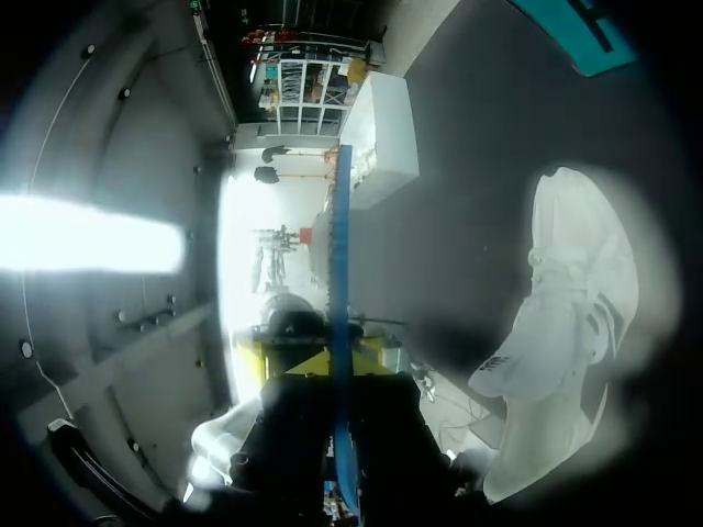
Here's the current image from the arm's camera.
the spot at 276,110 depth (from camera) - 385 centimeters.
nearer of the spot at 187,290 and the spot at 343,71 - The spot at 343,71.
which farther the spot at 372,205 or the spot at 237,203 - The spot at 237,203.
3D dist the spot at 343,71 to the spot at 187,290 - 461 centimeters.
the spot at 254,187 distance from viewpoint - 450 centimeters.
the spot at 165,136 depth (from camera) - 236 centimeters.
